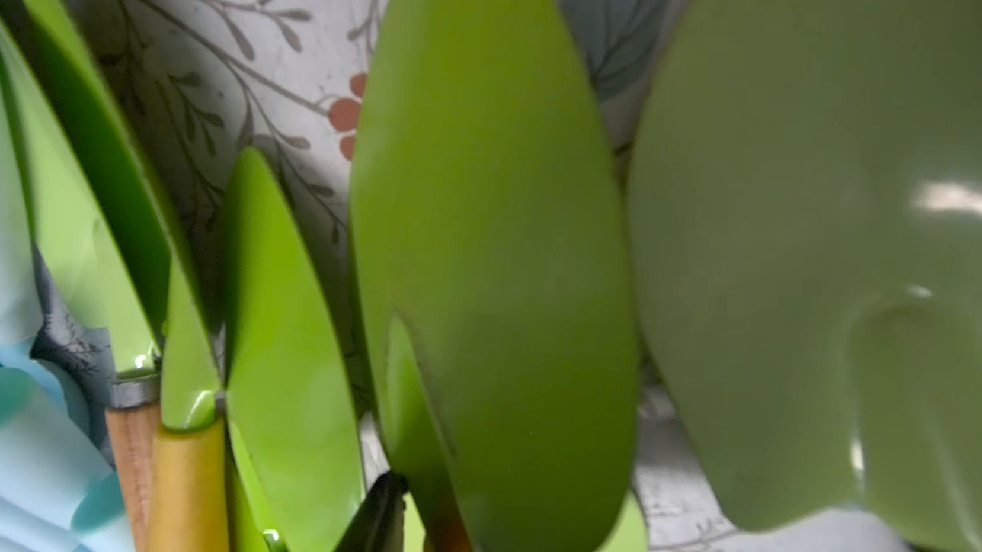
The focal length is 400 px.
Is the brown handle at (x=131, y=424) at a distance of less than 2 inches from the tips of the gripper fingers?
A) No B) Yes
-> A
